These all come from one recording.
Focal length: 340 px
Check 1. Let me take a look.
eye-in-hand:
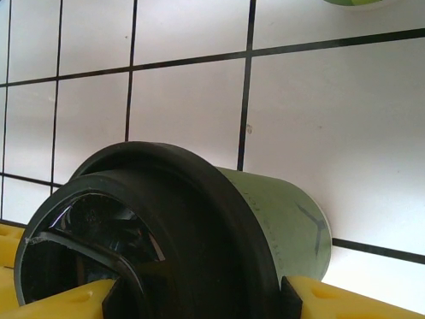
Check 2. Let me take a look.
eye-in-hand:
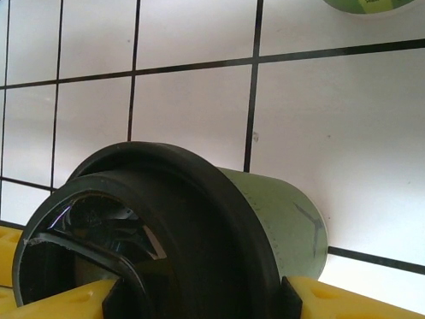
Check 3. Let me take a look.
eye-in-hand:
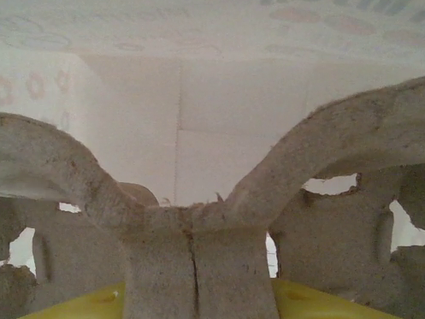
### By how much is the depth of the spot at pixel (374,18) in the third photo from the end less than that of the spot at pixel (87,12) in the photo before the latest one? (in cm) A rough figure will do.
12

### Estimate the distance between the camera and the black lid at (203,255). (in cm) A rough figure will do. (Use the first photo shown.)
8

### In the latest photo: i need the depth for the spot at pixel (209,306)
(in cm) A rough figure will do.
7

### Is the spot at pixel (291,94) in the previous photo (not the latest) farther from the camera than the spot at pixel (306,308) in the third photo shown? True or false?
true

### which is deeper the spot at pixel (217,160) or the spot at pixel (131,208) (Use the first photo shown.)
spot at pixel (217,160)

